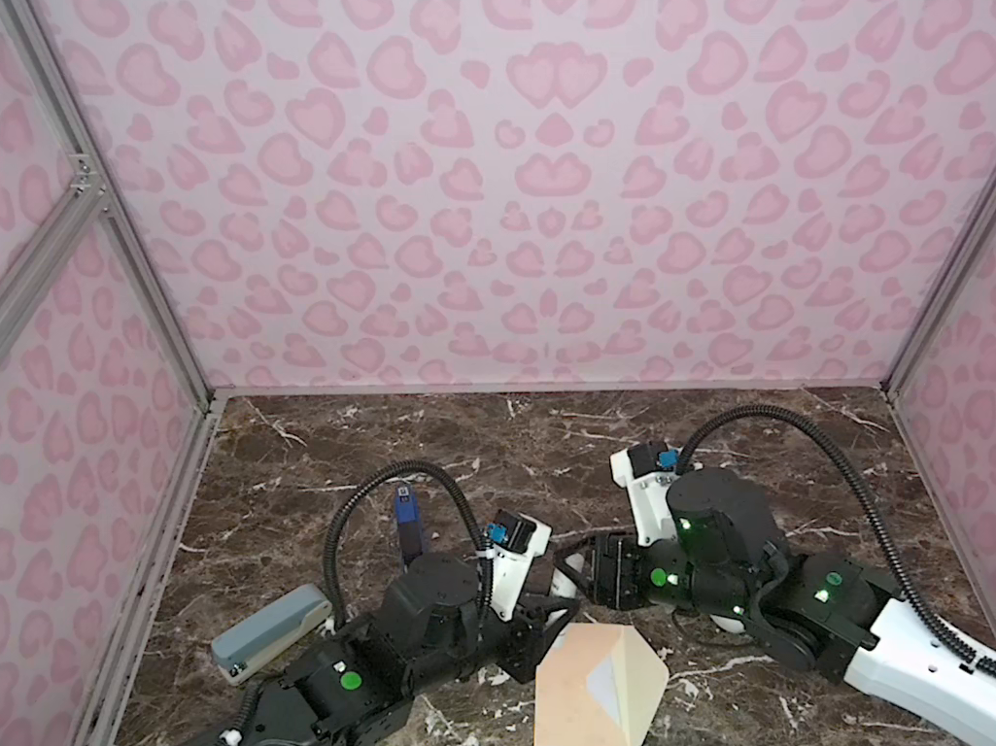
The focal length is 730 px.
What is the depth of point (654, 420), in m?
1.19
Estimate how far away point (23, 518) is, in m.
0.85
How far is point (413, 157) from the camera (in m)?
0.97
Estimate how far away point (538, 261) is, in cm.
108.6
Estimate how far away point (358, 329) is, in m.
1.17
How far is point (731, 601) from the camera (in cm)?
56.6
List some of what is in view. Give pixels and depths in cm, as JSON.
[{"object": "white letter paper", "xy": [600, 681], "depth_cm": 91.1}, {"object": "grey blue rectangular box", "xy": [235, 654], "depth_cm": 87.6}]
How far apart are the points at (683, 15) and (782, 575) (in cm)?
66.9
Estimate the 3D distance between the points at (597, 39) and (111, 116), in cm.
60.7
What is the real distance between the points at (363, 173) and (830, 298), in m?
0.72
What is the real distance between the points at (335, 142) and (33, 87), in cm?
34.4
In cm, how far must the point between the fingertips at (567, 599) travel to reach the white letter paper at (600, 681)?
23.2
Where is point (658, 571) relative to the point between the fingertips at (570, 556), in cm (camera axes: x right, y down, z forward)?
6.5, -0.2, -10.7
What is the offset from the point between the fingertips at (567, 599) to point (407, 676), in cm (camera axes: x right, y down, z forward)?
-13.8, 2.6, -16.6
